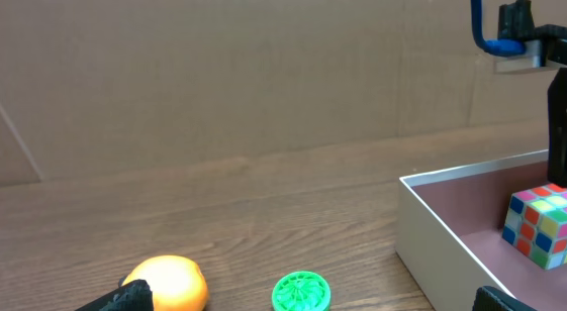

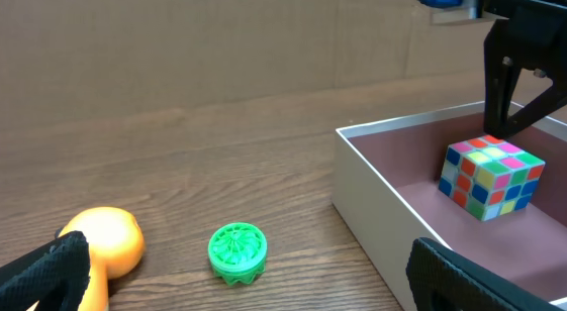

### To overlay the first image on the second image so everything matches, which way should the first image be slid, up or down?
Up

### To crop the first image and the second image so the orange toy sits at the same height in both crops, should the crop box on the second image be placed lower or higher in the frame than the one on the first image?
Higher

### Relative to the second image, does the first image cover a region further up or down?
Up

